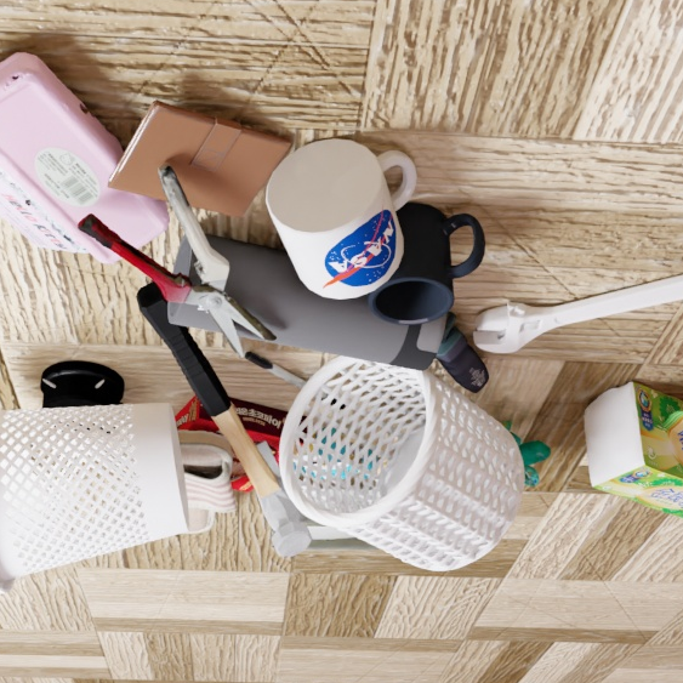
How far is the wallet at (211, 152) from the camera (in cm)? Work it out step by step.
Edge pixels: (129, 142), (267, 181)
True size across the view ≈ 11.0 cm
Size in the image = √((267 - 129)² + (181 - 142)²) = 143 px
Focal length ≈ 1110 px
Depth = focal length · true size / size in the image = 1110 · 11.0 / 143 = 85.4 cm
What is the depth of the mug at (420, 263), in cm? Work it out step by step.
Edge pixels: (433, 206), (393, 322)
True size across the view ≈ 10.3 cm
Size in the image = √((433 - 393)² + (322 - 206)²) = 123 px
Depth = focal length · true size / size in the image = 1110 · 10.3 / 123 = 93.0 cm
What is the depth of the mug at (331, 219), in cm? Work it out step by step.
Edge pixels: (340, 139), (340, 300)
True size across the view ≈ 12.7 cm
Size in the image = 300 - 139 = 161 px
Depth = focal length · true size / size in the image = 1110 · 12.7 / 161 = 87.6 cm
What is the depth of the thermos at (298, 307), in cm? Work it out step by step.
Edge pixels: (167, 305), (433, 357)
True size across the view ≈ 24.2 cm
Size in the image = √((433 - 167)² + (357 - 305)²) = 271 px
Depth = focal length · true size / size in the image = 1110 · 24.2 / 271 = 99.1 cm
